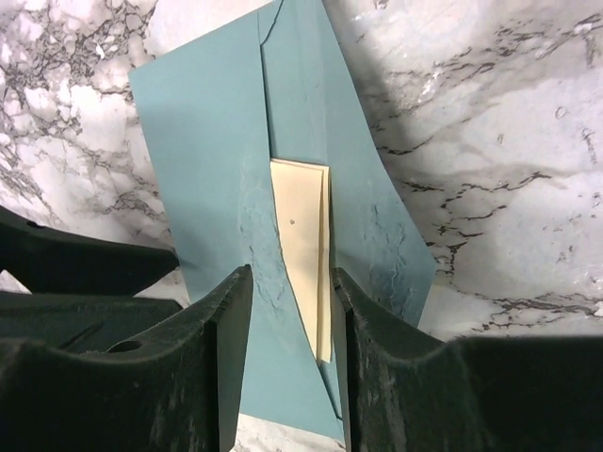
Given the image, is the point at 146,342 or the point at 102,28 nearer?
the point at 146,342

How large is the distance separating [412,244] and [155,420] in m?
0.12

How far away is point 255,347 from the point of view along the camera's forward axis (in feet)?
0.70

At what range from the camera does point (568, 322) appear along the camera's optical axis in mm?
135

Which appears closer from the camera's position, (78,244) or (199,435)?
(199,435)

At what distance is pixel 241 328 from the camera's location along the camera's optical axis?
0.406 ft

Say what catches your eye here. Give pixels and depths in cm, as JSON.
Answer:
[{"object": "envelope", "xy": [207, 141], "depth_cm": 19.4}]

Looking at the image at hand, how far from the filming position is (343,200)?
0.16 metres

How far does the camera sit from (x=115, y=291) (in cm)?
22.3

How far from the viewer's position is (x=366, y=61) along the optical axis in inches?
5.72

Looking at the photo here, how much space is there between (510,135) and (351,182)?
0.200 feet

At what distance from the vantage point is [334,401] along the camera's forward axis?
0.654 ft

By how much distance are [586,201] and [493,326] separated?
5.8cm

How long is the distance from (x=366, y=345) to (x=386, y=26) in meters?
0.12

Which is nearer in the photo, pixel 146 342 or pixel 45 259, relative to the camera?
pixel 146 342

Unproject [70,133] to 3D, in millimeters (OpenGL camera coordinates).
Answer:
(-165, 67, -258)

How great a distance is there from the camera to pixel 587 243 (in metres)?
0.12

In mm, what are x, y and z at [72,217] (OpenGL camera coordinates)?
(-182, 9, -286)
